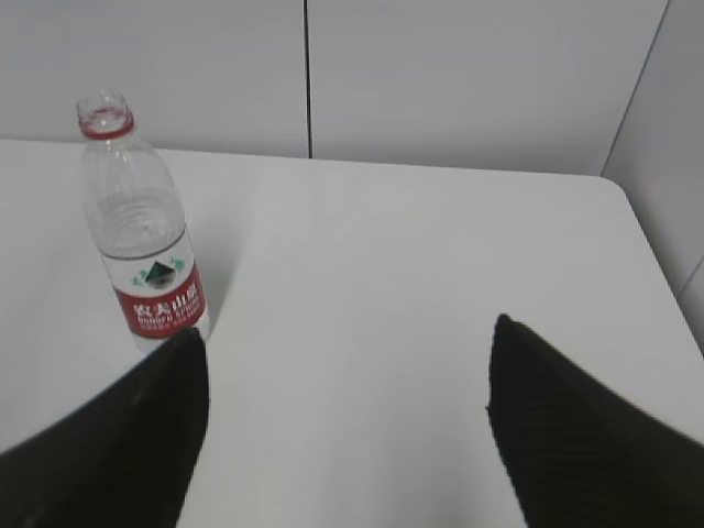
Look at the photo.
1. Need depth of the bottle @ <142, 226> from the camera.
A: 18.9 centimetres B: 26.4 centimetres C: 13.5 centimetres D: 37.0 centimetres
D
2. Could you estimate how far point <107, 261> is from the camera?
A: 21.7 centimetres B: 38.3 centimetres
B
3. So is point <184, 369> further from the camera than 19 centimetres, would you say?
A: No B: Yes
A
4. Is the distance from the camera to point <152, 64> greater than the distance to point <267, 455>?
A: Yes B: No
A
5. Find the depth of point <216, 257>.
A: 20.1 centimetres B: 54.1 centimetres C: 33.0 centimetres
B
